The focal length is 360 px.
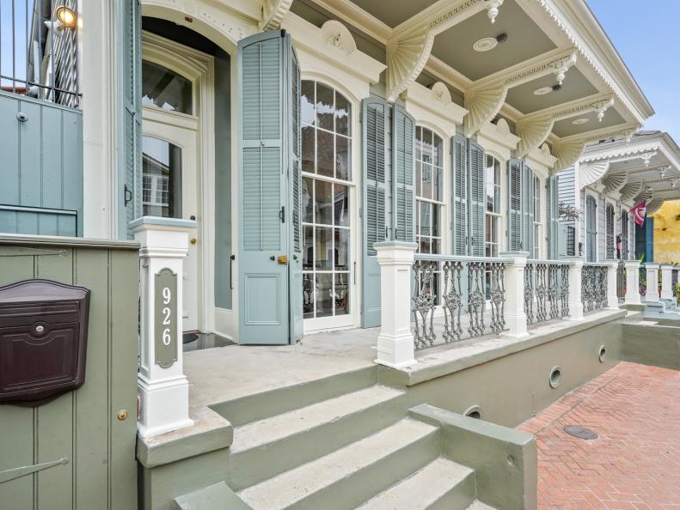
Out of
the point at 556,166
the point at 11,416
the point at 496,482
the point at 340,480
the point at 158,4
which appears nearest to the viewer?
the point at 11,416

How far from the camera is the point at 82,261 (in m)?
1.46

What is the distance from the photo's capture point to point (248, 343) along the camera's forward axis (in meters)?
3.33

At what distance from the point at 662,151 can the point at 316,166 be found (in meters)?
9.38

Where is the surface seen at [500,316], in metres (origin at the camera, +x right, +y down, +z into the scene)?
(1.75, 0.67, 3.92)

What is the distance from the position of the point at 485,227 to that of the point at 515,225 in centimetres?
108

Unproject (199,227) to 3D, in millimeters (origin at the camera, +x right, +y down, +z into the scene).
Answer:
(-1503, -290, 3869)

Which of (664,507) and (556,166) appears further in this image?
(556,166)

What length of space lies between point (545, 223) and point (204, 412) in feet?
26.9

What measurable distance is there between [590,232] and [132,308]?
12.2 m

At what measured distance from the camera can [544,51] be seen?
4844 mm

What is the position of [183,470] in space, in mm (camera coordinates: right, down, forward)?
(-666, 917, 1536)

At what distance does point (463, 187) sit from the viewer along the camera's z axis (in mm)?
5793

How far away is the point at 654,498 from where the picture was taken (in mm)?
2420

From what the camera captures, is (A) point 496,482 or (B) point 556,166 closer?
(A) point 496,482

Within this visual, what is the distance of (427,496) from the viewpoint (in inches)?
78.8

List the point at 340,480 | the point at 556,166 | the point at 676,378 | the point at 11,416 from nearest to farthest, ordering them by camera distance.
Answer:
the point at 11,416
the point at 340,480
the point at 676,378
the point at 556,166

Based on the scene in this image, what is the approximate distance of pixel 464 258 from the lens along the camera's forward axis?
10.8 feet

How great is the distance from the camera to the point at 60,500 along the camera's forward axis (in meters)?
1.38

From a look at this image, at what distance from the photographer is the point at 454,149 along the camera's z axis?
18.5ft

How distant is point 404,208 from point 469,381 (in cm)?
243

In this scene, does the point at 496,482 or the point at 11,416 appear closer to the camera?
the point at 11,416

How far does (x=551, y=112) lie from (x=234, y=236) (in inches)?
247
